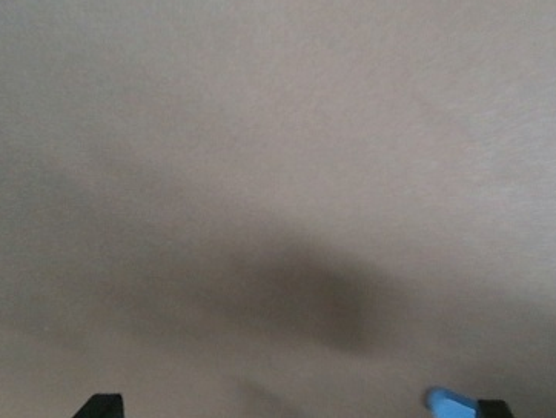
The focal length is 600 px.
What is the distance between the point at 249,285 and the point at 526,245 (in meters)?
0.09

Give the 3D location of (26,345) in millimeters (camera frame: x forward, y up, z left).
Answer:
(204, -45, 82)

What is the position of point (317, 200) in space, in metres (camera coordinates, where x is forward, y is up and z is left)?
(0.190, 0.003, -0.013)

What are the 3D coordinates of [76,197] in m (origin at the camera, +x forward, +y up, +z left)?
(0.193, 0.004, 0.063)

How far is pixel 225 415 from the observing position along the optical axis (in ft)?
0.68

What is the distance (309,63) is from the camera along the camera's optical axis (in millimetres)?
181

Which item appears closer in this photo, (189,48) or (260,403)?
(189,48)

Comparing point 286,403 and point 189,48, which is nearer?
point 189,48

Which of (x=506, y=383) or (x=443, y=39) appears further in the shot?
(x=506, y=383)

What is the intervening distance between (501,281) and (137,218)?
121mm

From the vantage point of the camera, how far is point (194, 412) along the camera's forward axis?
0.21 m

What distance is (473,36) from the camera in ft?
0.58

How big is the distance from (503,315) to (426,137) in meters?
0.07

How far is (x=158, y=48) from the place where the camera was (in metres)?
0.18

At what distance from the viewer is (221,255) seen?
195mm

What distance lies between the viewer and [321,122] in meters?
0.18

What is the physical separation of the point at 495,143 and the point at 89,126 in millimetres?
127

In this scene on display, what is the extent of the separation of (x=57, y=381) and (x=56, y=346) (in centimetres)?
1.3

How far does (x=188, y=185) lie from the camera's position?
0.19 metres

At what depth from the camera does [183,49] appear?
0.598 ft

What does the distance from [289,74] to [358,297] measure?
75mm
